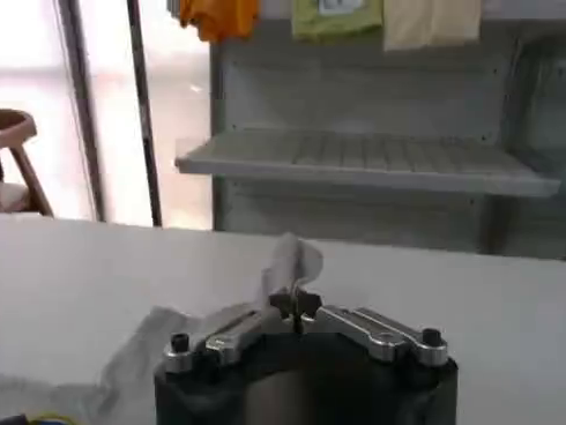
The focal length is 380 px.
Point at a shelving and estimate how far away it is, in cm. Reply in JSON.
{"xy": [453, 164], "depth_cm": 93.5}
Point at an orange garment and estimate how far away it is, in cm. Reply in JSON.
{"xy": [222, 17], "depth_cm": 79.6}
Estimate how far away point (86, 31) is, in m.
1.514
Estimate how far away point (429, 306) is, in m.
0.297
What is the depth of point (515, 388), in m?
0.225
